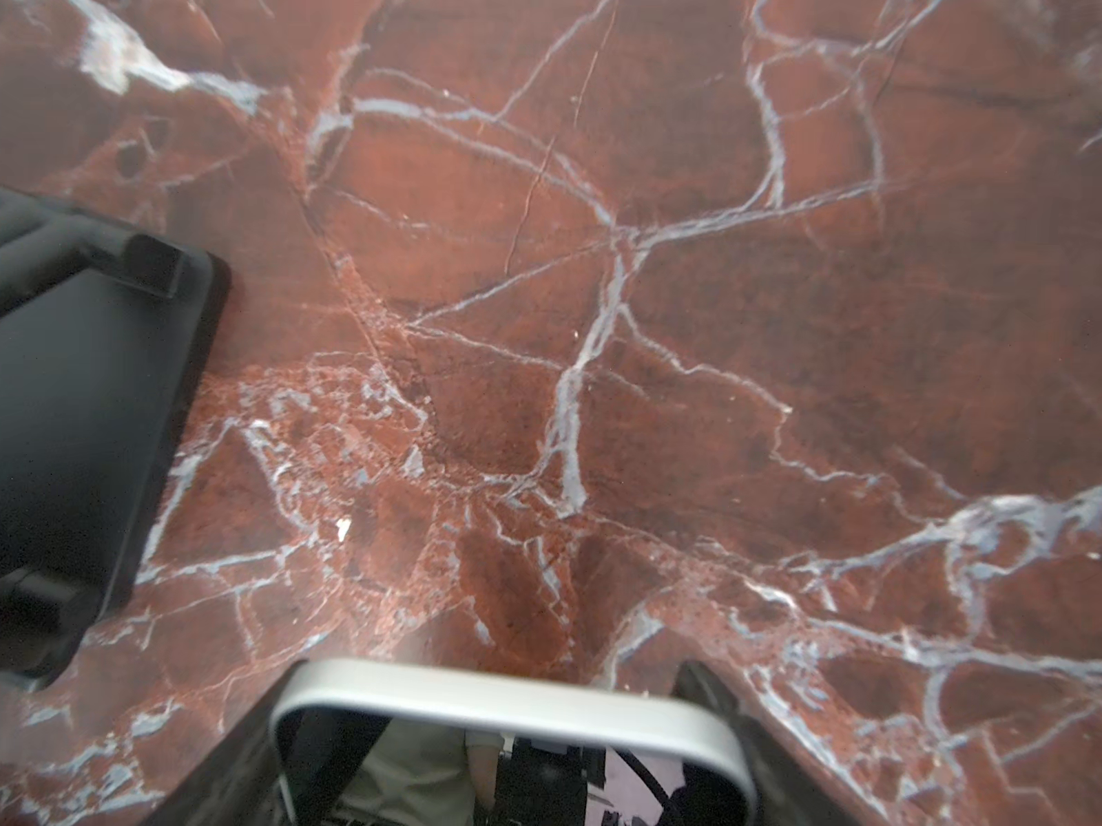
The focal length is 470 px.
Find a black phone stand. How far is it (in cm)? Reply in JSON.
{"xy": [47, 429], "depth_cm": 14.4}
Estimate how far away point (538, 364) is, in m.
0.144
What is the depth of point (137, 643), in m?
0.147
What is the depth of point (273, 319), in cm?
14.9
